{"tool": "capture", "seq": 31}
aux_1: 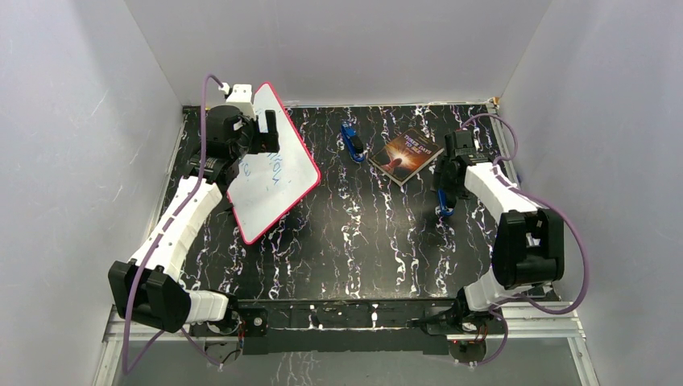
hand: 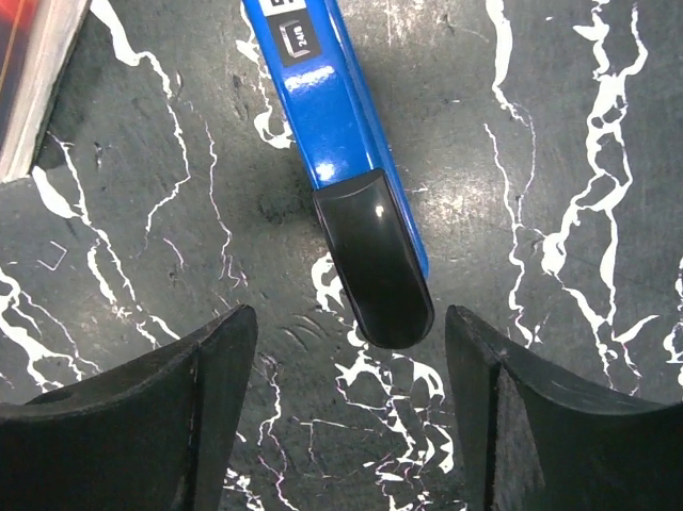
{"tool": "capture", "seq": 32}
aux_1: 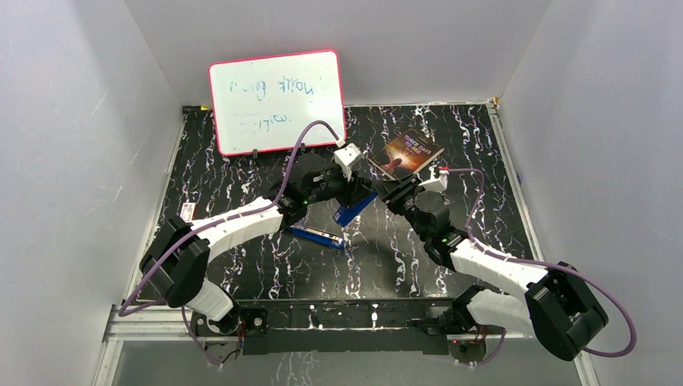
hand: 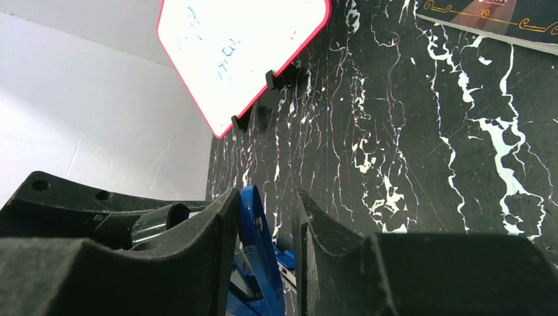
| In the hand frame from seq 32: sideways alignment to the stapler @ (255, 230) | 0.4 cm to the left |
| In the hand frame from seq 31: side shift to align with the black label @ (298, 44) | 1.3 cm to the left |
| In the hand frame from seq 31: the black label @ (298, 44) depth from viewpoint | 13.8 cm |
